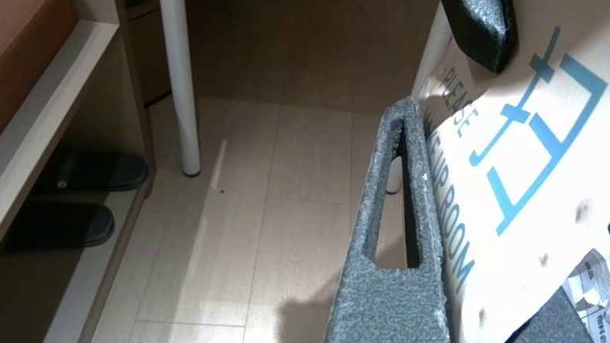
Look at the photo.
Q: When you look at this picture and think about how far things are from the camera, which would you say is nearer, the spot at column 21, row 48 or the spot at column 204, row 39?
A: The spot at column 21, row 48.
Q: How far is the spot at column 294, row 105 beyond the spot at column 218, row 320 as seen from the camera? I need it in centimetres.
A: 38 centimeters.
Q: the depth at the spot at column 266, row 78? I need it in centimetres.
A: 142 centimeters.
Q: Who's farther from the camera here, the spot at column 328, row 62 or the spot at column 213, row 231?
A: The spot at column 328, row 62.
Q: How much distance lies between the spot at column 218, row 320 and the spot at column 204, row 39, point to point? I need it in centimetres.
A: 84 centimeters.
Q: Q: distance between the spot at column 213, row 231 and the spot at column 266, row 78? I need it in centimetres.
A: 50 centimeters.
Q: What's the 3D distance the spot at column 294, row 105 to the spot at column 21, row 48? I need it in centimetres.
A: 75 centimeters.
